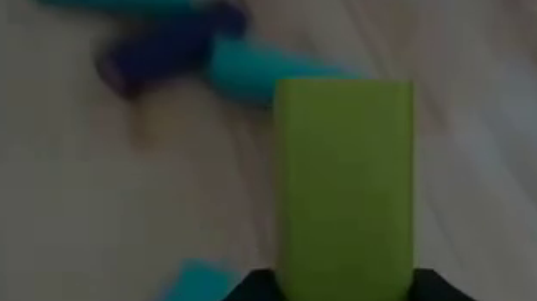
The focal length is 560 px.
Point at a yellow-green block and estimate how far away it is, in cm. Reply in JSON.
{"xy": [341, 117], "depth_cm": 9.4}
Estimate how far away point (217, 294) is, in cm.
19.1
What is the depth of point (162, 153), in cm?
23.5
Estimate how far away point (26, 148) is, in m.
0.22
